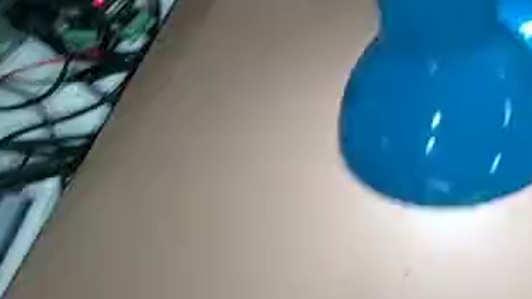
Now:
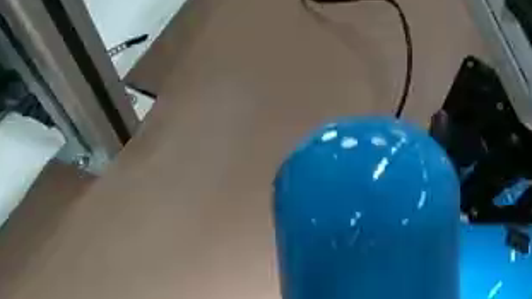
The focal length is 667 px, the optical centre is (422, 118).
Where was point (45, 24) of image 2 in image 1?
out of view
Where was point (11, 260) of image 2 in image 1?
[191, 13]
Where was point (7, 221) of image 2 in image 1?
out of view
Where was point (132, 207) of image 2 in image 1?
out of view
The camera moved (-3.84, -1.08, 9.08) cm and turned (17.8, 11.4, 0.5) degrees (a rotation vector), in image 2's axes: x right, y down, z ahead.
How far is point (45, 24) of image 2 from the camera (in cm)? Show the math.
Match in image 1: out of view, so can't triangulate
Estimated depth ≈ 36.1 cm
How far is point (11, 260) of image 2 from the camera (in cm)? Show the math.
Match in image 1: (191, 13)
Lens distortion: too large to triangulate
Estimated depth ≈ 45.8 cm
